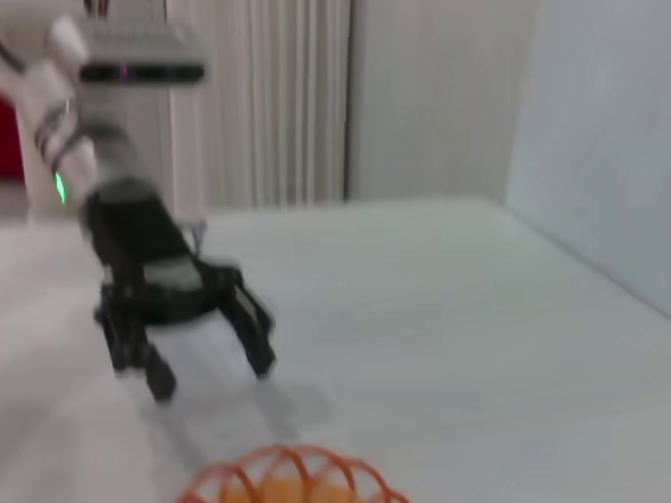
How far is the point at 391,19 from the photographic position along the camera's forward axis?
4.954 ft

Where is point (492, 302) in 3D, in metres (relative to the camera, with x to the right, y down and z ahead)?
(0.146, 0.047, 0.735)

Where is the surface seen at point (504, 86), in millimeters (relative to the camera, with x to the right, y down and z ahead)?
(233, -227, 1103)

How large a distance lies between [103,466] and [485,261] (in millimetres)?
457

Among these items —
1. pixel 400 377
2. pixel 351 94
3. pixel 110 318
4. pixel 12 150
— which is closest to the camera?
pixel 110 318

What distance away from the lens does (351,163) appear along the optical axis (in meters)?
1.827

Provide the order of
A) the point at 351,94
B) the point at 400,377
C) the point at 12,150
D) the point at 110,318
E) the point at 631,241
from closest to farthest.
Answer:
the point at 110,318 < the point at 400,377 < the point at 631,241 < the point at 351,94 < the point at 12,150

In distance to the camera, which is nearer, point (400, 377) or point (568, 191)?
point (400, 377)

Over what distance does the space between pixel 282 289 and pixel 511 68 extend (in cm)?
52.1

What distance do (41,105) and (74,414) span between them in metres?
0.215

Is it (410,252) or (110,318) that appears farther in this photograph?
(410,252)

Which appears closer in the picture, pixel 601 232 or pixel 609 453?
pixel 609 453

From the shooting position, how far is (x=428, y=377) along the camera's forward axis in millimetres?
609

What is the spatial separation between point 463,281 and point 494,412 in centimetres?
22.7

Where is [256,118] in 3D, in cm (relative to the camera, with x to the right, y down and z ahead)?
(-17.4, -29.2, 177.5)

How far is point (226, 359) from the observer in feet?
2.050

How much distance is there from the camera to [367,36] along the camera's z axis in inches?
65.08

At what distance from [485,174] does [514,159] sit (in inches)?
7.93

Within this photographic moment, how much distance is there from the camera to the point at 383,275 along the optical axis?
784 millimetres

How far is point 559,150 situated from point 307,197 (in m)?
1.032

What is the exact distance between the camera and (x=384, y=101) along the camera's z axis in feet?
5.178

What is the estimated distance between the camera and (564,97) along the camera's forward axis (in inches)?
34.04

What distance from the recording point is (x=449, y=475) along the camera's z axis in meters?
0.500
